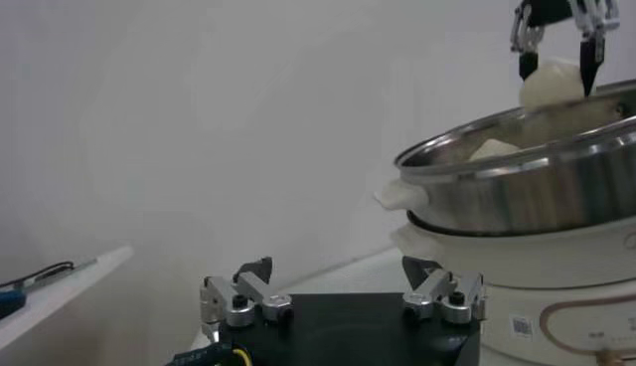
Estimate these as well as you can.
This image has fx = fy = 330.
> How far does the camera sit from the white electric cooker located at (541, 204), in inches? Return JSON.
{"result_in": 10.2}
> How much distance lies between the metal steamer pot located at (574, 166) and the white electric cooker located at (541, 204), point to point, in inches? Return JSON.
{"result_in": 1.4}
